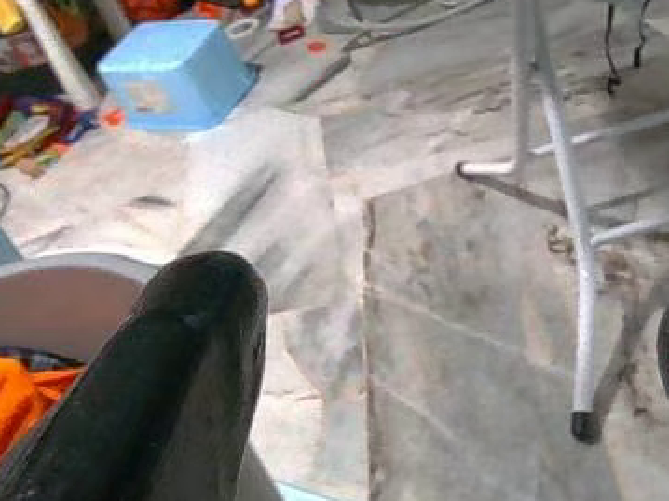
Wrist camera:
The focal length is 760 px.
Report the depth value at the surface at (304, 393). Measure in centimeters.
109 cm

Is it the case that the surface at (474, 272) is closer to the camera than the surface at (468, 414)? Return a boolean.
false

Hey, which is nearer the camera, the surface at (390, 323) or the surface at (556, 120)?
the surface at (556, 120)

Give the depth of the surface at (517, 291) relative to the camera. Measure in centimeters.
109 cm

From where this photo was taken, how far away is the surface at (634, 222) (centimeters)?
105 cm

